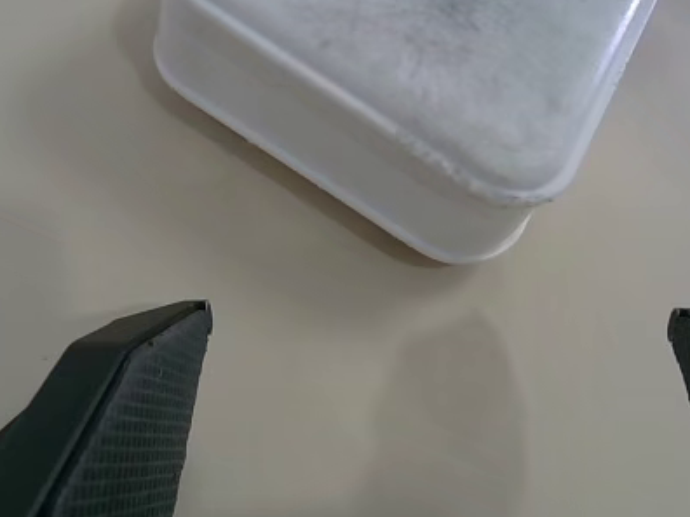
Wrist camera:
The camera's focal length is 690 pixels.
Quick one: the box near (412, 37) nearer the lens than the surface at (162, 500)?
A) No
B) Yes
A
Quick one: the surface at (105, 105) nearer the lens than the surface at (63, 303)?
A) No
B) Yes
A
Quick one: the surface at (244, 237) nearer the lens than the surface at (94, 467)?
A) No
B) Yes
A
